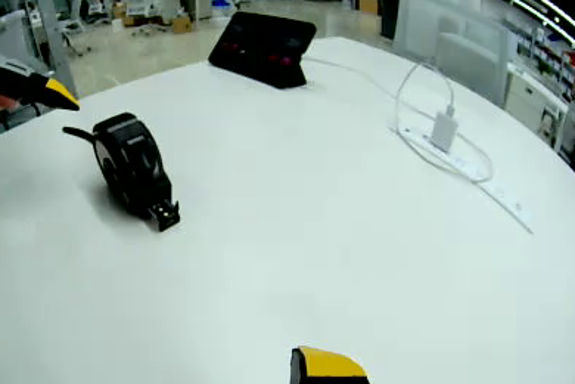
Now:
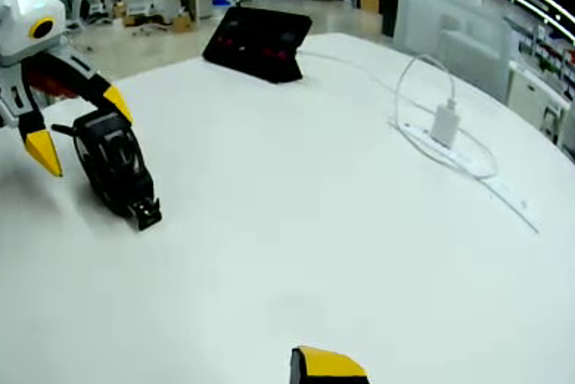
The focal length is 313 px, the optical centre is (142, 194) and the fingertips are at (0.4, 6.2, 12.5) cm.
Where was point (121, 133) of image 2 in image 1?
[143, 139]
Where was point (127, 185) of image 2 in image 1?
[147, 188]
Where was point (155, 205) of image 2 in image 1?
[174, 208]
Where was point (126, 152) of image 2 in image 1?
[148, 157]
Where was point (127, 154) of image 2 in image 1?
[149, 158]
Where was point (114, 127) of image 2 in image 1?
[136, 133]
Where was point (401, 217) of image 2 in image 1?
[402, 219]
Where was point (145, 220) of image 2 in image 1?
[164, 222]
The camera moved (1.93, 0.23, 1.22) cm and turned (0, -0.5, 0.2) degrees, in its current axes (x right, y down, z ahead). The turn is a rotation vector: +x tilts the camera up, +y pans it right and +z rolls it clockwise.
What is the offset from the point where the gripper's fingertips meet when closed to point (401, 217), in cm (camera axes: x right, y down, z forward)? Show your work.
Same point in image 1: (402, 219)
Lens distortion: too large to triangulate
Depth by eye ≈ 22.2 cm
Right of the camera ≈ 24.8 cm
Down from the camera ≈ 2.2 cm
Offset = (right, down, depth) - fingertips = (24.8, 2.2, 22.2) - (0.4, 6.2, 12.5) = (24.4, -4.0, 9.7) cm
Between the fingers? no
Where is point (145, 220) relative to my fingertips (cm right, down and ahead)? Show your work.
Same point in image 1: (164, 222)
Lens distortion: small
Corrected for the turn = (164, 222) rotated by (0, 0.5, -0.2) degrees = (167, 222)
Disparity in x = 167 - 145 = 22 px
Pixels from centre = 167 - 142 = 25 px
Depth = (focal length · move right - pixels from centre · move ahead) / disparity = (313 · 1.93 - 25 · 1.22) / 22 = (604.09 - 30.5) / 22 = 573.59 / 22 = 26.1 cm
Right of the camera = (x - centre x) · depth / focal length = (145 - 142) · 26.1 / 313 = 0.3 cm
Down from the camera = (y - centre y) · depth / focal length = (220 - 194) · 26.1 / 313 = 2.2 cm
Offset = (right, down, depth) - fingertips = (0.3, 2.2, 26.1) - (0.4, 6.2, 12.5) = (-0.1, -4.0, 13.6) cm
Between the fingers? no
